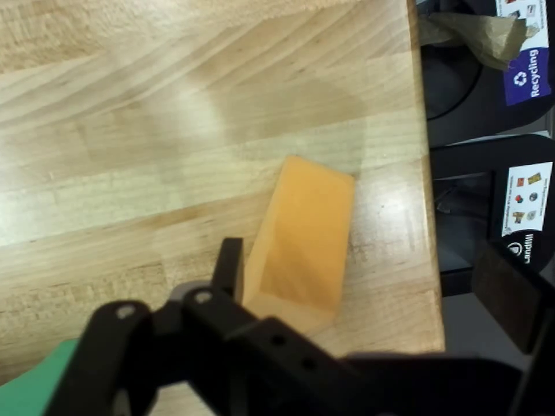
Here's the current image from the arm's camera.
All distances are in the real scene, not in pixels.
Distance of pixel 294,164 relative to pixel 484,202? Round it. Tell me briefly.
Straight line: 0.69 metres.

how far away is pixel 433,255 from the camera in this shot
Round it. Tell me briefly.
0.24 metres or so.

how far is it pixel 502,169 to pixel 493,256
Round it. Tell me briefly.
Roughly 0.67 metres in a straight line.

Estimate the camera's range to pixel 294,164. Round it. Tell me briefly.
0.21 metres from the camera.

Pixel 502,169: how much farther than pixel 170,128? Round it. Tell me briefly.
I'd say 0.52 metres.

